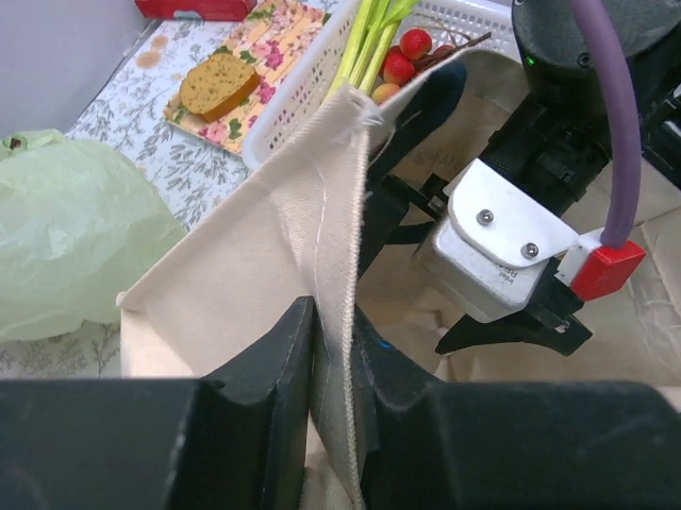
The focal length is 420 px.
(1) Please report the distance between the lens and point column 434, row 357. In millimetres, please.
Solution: 378 millimetres
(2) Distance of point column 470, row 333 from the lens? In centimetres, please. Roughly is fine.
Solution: 27 centimetres
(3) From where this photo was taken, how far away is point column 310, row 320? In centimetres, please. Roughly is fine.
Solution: 12 centimetres
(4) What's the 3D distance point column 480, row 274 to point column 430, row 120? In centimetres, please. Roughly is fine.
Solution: 9 centimetres
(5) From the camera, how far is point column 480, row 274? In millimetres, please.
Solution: 147 millimetres
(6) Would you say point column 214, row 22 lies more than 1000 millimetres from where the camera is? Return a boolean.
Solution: false
